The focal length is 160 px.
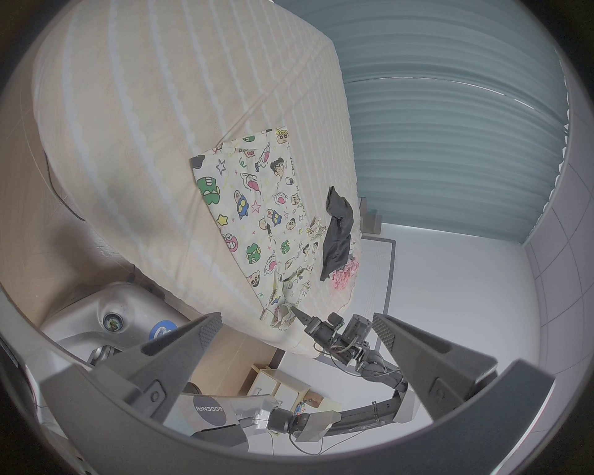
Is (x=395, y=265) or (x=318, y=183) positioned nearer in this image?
(x=318, y=183)

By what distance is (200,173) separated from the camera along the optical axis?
0.713ft

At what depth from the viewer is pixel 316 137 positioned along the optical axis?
0.60 metres

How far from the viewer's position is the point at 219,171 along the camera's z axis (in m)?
0.25

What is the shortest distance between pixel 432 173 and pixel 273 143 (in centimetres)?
170.0

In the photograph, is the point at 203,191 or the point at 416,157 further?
the point at 416,157

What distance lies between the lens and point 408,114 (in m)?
0.97

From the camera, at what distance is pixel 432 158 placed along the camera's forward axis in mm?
1127

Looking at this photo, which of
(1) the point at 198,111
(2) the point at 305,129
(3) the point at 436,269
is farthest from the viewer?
(3) the point at 436,269

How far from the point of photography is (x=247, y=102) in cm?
28.1

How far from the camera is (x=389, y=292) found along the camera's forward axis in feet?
4.58

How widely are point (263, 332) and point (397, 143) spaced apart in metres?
1.75

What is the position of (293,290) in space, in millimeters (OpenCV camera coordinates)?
(-12, 202, 594)

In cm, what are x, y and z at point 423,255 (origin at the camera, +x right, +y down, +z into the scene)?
(144.8, 20.8, 152.2)

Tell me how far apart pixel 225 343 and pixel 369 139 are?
2040 millimetres

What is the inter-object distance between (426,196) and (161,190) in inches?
82.75

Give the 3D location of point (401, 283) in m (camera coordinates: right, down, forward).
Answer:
(1.062, 0.465, 1.417)

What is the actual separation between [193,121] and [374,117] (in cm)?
155.0

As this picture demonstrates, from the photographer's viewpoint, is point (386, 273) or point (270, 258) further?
point (386, 273)

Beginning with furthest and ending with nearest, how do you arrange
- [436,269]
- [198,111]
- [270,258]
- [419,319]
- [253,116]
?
[436,269]
[419,319]
[270,258]
[253,116]
[198,111]

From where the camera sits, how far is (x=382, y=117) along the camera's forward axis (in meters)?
1.10

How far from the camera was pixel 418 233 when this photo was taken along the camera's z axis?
68.66 inches

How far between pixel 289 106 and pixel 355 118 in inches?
47.46
